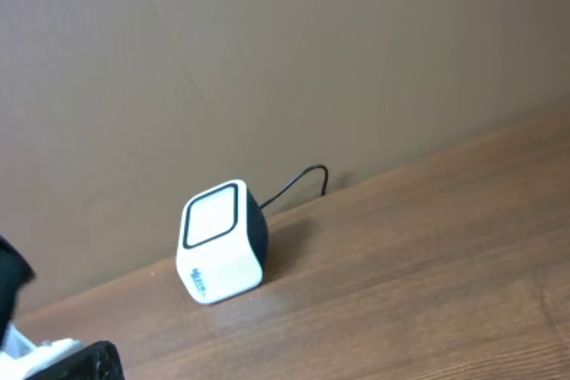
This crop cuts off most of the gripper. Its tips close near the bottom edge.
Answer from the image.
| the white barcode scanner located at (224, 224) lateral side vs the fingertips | left |
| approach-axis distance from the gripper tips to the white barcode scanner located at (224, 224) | 388 mm |
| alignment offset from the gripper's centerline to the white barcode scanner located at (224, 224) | 142 mm to the left / 177 mm down |
